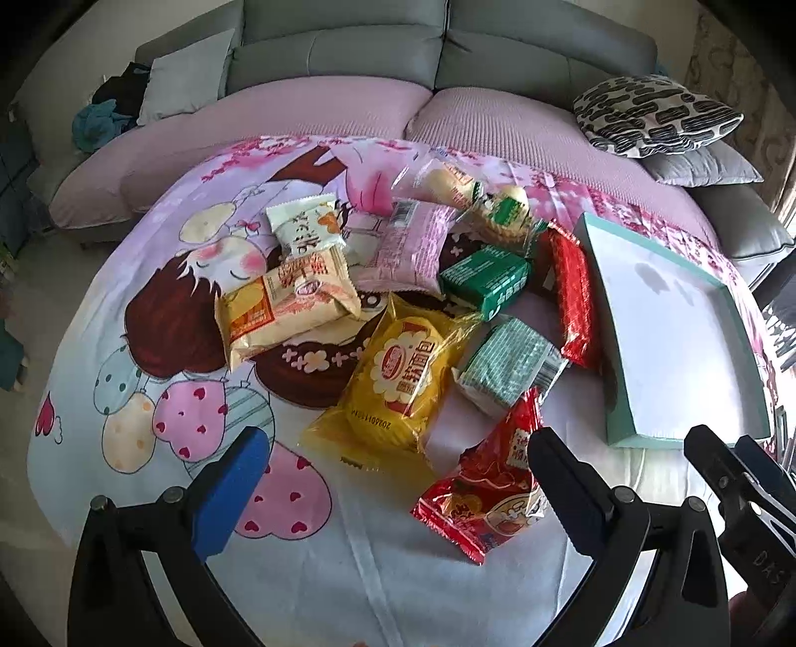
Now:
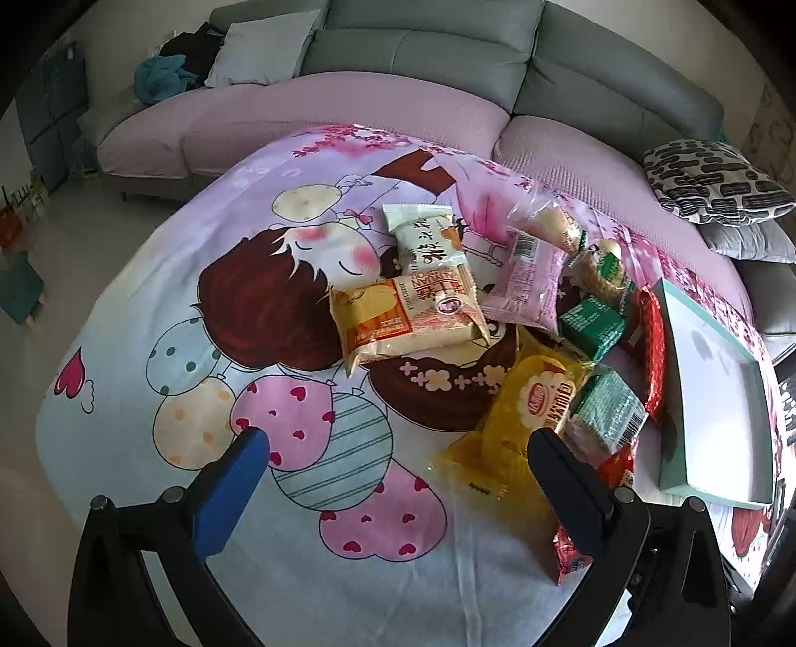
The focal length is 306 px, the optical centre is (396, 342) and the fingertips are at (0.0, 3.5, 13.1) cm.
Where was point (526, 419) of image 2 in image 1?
[379, 385]
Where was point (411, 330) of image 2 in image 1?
[273, 318]
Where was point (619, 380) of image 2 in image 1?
[522, 328]
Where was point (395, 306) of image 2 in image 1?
[262, 299]
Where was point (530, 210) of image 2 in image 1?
[417, 175]
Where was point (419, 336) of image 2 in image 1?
[282, 322]
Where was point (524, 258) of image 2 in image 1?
[398, 224]
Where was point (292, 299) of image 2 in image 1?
[194, 313]
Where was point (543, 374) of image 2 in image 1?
[402, 335]
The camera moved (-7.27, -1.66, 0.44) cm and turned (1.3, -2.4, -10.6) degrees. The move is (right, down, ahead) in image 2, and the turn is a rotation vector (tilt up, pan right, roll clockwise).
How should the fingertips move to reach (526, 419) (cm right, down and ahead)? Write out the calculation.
Same point in image 1: (379, 385)
Lens distortion: too large to triangulate
Depth by eye ≈ 14.2 cm
Right of the camera ≈ 6.6 cm
Down from the camera ≈ 3.9 cm
Offset = (right, down, depth) - fingertips = (6.6, 3.9, 14.2) - (0.0, 3.5, 13.1) = (6.6, 0.4, 1.1) cm
Would closing now pinch that exact spot? no
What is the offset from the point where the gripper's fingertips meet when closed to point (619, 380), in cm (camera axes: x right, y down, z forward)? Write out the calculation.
Same point in image 1: (522, 328)
Lens distortion: too large to triangulate
Depth by eye ≈ 17.9 cm
Right of the camera ≈ 16.2 cm
Down from the camera ≈ 2.8 cm
Offset = (right, down, depth) - fingertips = (16.2, 2.8, 17.9) - (0.0, 3.5, 13.1) = (16.2, -0.7, 4.8) cm
Would closing now pinch that exact spot? no
